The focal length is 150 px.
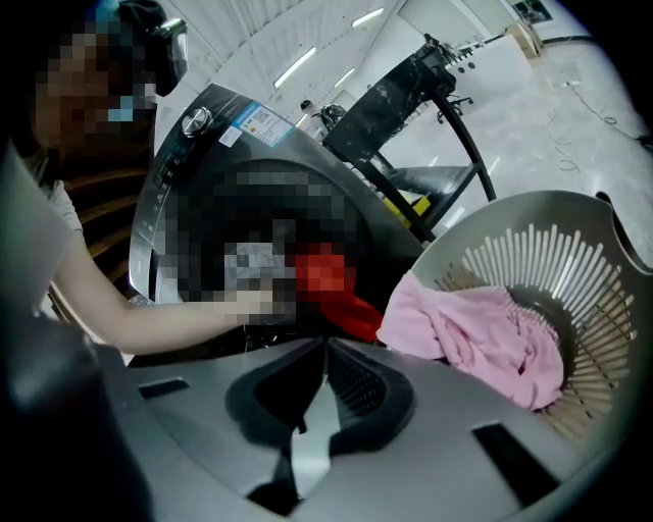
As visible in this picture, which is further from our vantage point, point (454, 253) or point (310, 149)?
point (310, 149)

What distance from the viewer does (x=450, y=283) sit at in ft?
0.829

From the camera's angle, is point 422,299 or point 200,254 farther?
point 200,254

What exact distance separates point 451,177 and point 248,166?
2.705ft

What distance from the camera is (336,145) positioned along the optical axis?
389mm

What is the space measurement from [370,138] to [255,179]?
1.201 feet

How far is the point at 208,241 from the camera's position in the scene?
11.29 inches

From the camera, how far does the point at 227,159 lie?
0.228 metres

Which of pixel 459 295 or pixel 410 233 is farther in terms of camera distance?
pixel 410 233

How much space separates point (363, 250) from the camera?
0.369m

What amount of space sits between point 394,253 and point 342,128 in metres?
0.392

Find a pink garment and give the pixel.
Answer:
(480, 331)

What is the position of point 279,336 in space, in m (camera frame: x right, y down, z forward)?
(-0.143, 0.218, 0.411)

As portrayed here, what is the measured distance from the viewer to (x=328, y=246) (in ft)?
1.151

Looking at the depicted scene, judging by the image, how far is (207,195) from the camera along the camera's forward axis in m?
0.247

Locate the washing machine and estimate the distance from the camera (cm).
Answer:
(204, 143), 20.5 cm

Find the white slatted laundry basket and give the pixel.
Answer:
(571, 264)

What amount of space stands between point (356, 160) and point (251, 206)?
1.111ft

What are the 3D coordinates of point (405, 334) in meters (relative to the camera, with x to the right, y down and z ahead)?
(0.121, 0.115, 0.214)

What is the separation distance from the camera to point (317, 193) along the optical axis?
301 mm

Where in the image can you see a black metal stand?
(408, 82)
